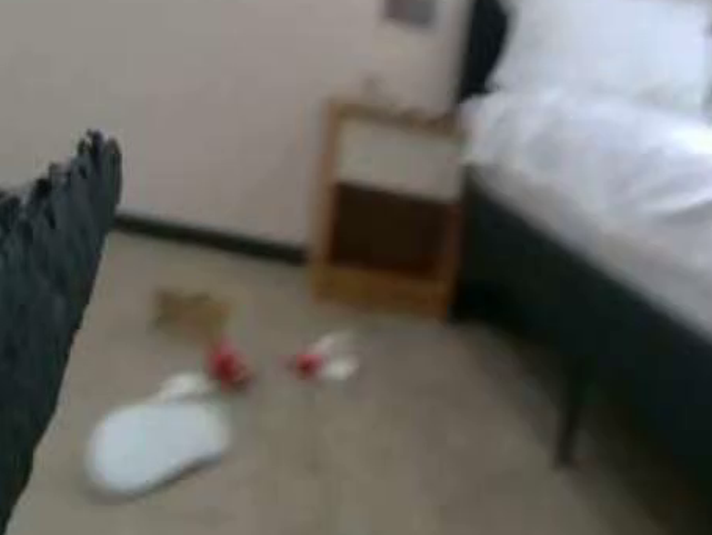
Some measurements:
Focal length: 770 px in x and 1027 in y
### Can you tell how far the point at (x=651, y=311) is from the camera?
1.37 m

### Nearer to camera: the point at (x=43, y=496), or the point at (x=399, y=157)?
The point at (x=43, y=496)

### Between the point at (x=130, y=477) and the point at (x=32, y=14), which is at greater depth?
The point at (x=32, y=14)

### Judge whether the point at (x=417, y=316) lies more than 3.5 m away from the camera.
Nope

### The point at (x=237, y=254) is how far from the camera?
2.55 m

